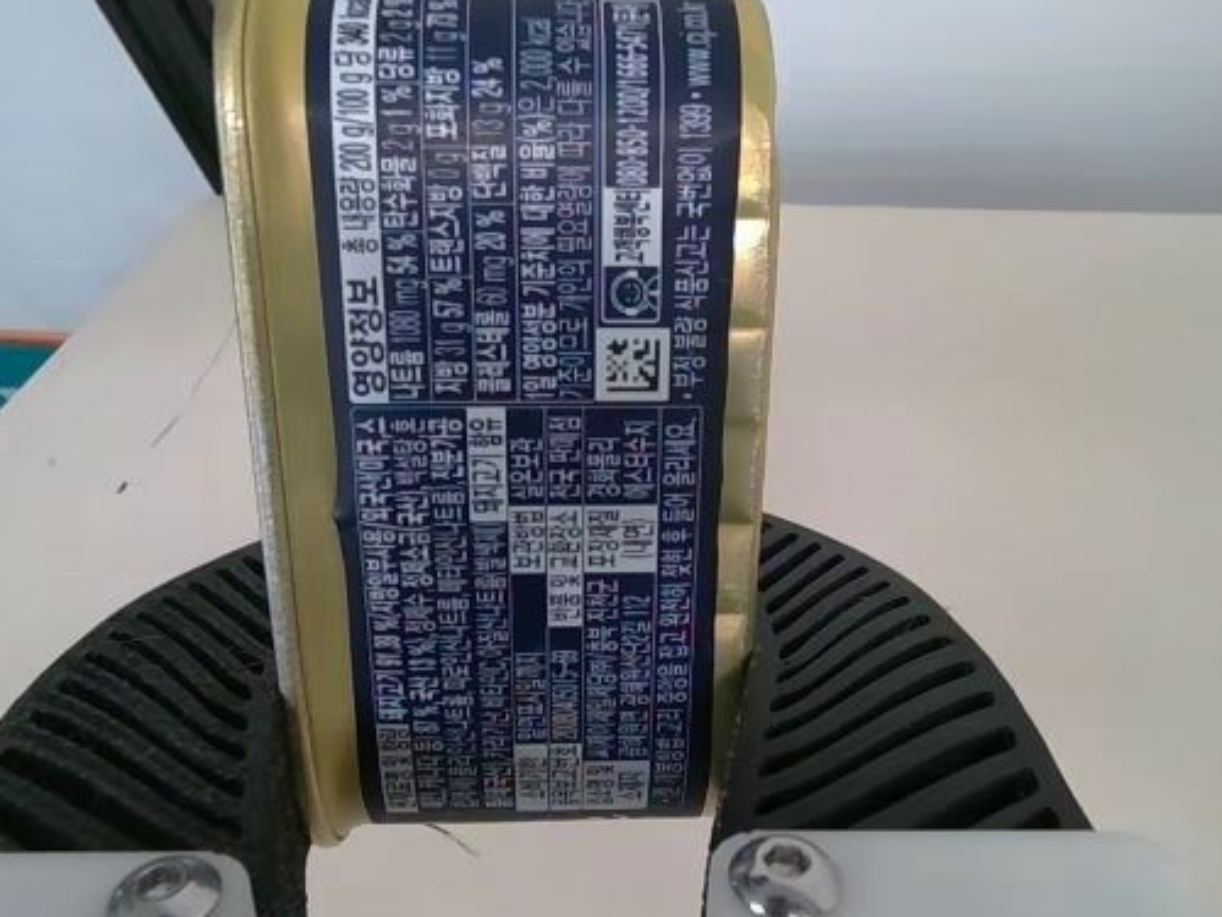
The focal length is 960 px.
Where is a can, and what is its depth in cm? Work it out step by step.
Pixel: (504, 204)
Opposite edges: (251, 399), (768, 370)
Size in the image = sqrt((768 - 251)**2 + (399 - 370)**2) = 518 px
Actual size ~ 4.5 cm
Depth = focal length * actual size / size in the image = 960 * 4.5 / 518 = 8.3 cm
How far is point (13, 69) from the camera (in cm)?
61.0
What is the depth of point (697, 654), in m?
0.093
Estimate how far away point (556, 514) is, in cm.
8.7
